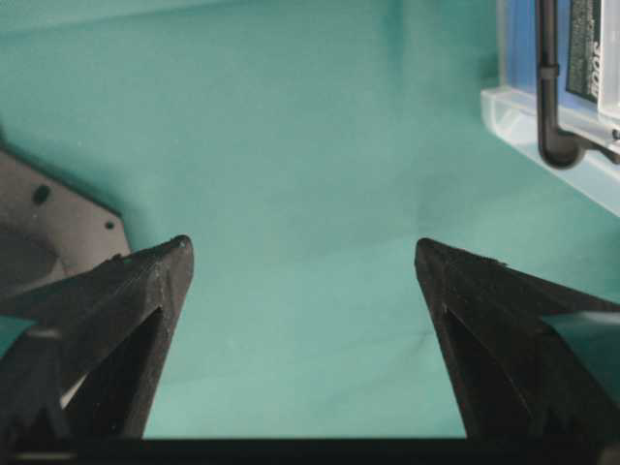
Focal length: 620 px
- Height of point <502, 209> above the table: 0.0 cm
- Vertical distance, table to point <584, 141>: 11.7 cm
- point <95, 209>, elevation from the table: 1.7 cm
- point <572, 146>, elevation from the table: 10.9 cm
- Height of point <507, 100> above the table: 3.2 cm
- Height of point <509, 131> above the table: 3.0 cm
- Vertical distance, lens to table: 36.6 cm
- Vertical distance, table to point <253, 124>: 0.0 cm
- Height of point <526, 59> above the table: 2.7 cm
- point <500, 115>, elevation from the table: 2.3 cm
